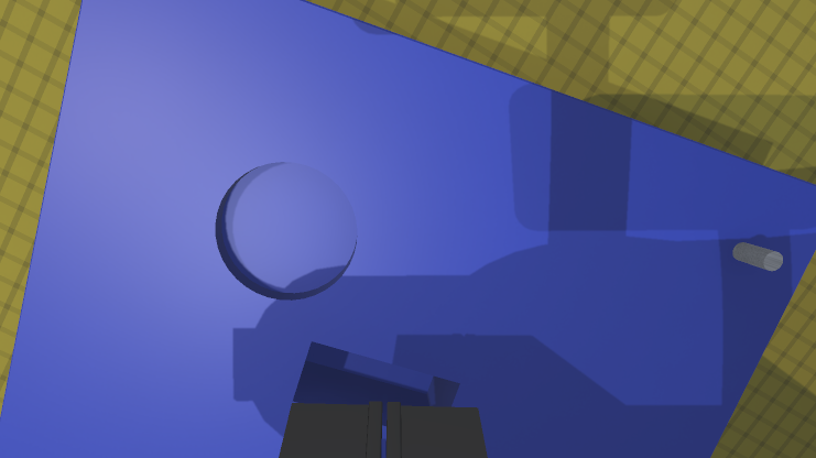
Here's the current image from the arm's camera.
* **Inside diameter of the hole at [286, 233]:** 3.5 cm
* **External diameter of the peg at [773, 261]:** 0.5 cm
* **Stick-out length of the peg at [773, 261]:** 1.1 cm
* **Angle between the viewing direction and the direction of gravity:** 12 degrees
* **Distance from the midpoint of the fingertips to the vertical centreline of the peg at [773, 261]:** 10.0 cm
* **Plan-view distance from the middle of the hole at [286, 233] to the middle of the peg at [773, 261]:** 11.9 cm
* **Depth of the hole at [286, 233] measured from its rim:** 0.6 cm
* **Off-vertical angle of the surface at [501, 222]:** 90 degrees
